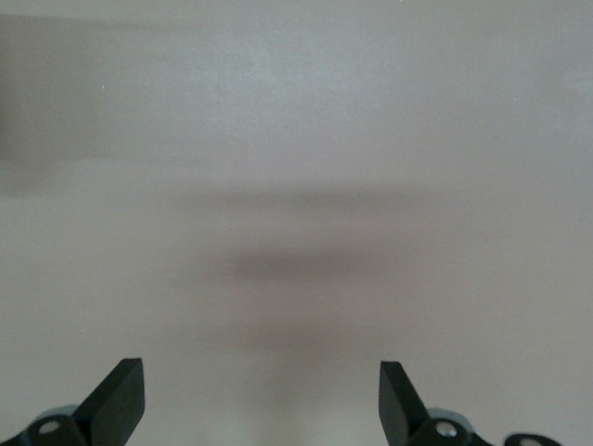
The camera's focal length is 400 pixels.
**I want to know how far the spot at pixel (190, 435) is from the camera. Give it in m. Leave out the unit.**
0.648

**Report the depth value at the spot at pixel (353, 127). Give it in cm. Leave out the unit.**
54.3

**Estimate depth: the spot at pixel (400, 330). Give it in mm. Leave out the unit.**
617

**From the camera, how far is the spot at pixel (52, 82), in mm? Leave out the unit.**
516

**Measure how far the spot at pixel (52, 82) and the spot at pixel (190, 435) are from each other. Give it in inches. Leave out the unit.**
22.2

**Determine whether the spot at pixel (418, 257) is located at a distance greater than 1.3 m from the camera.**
no

